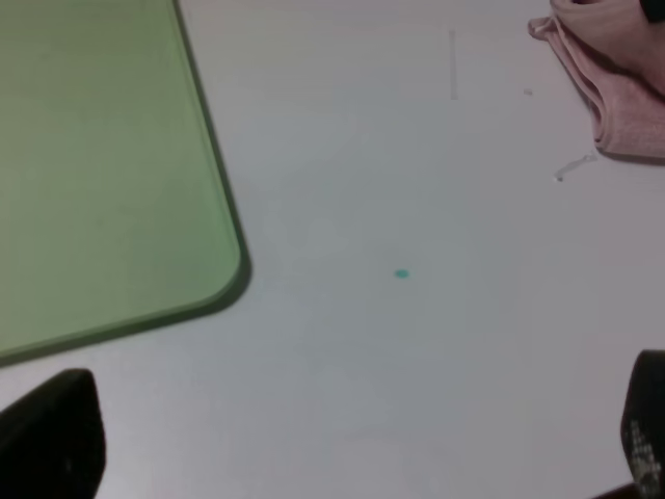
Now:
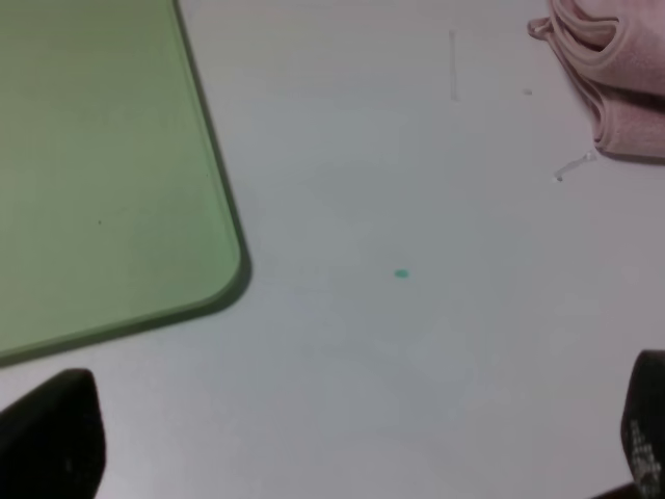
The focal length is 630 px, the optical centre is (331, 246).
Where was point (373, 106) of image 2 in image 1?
[373, 106]
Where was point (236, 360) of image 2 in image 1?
[236, 360]
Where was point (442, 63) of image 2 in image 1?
[442, 64]
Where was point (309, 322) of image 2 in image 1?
[309, 322]
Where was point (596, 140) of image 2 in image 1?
[597, 140]
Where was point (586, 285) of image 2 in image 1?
[586, 285]
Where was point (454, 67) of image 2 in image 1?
[455, 67]
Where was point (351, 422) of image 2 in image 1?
[351, 422]
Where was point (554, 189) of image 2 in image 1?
[554, 189]
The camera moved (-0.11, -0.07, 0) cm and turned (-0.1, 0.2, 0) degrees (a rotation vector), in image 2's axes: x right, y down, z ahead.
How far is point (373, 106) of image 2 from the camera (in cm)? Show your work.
In image 1: (373, 106)
Lens distortion: small
With the camera's turn undone = (373, 106) rotated by (0.1, -0.2, 0) degrees = (371, 105)
Disparity in x = 371 − 373 = -2 px, too small to triangulate
Depth ≈ 50.7 cm
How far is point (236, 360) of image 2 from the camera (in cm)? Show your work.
In image 1: (236, 360)
Lens distortion: small
With the camera's turn undone = (236, 360) rotated by (0.1, -0.2, 0) degrees = (234, 359)
Disparity in x = 234 − 236 = -2 px, too small to triangulate
Depth ≈ 38.8 cm
